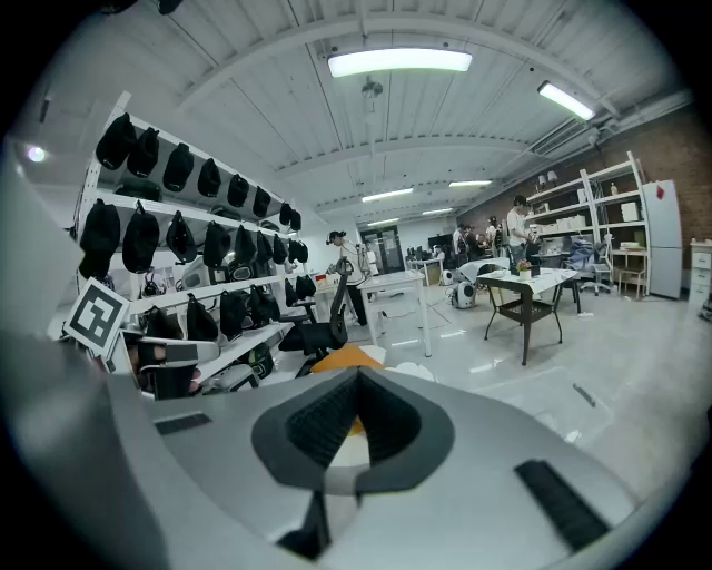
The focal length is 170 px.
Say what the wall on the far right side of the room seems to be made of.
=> It seems to be made of reddish-brown brick.
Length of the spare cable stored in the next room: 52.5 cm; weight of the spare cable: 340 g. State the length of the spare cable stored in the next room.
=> The spare cable is 52.5 cm long.
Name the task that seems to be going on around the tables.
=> People standing and working at tables
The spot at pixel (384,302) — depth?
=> 1.65 metres, roughly.
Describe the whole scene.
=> This is a wide fisheye view of a bright workshop-like room with a glossy pale floor and long ceiling lights. White shelves on the left hold rows of black caps and bags, while several people stand near tables further back. A brick wall, white shelving and a tall pale cabinet or fridge are on the right, and part of the grey gripper fills the foreground.
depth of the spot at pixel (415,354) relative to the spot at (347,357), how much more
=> About 0.51 metres.
